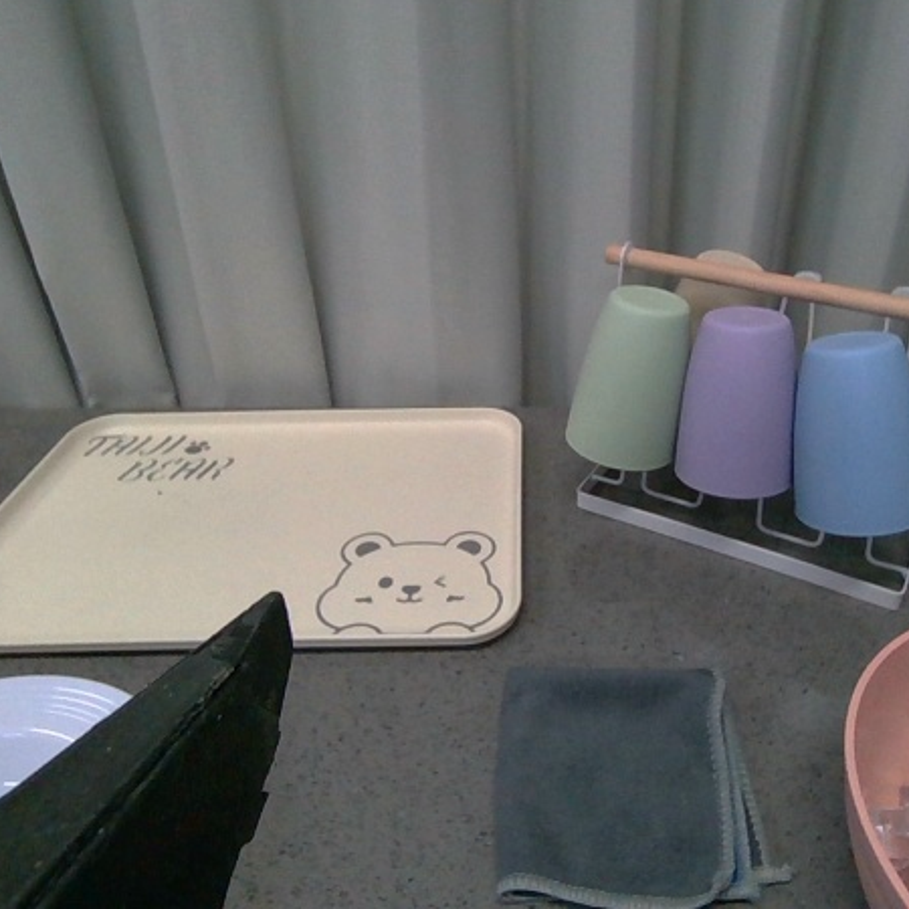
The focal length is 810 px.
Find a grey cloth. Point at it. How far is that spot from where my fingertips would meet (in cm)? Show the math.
Where the fingertips would meet: at (599, 615), depth ≈ 10.0 cm
Grey cloth: at (623, 786), depth ≈ 38.6 cm
Forward = object depth − fingertip depth = 38.6 − 10.0 = 28.6 cm
Right of the fingertips ≈ 3.4 cm
Down from the fingertips ≈ 14.7 cm
Total distance = √(forward² + right² + down²) = √(28.6² + 3.4² + 14.7²) = 32.3 cm
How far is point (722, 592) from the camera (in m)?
0.516
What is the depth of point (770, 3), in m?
0.575
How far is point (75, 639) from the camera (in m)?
0.485
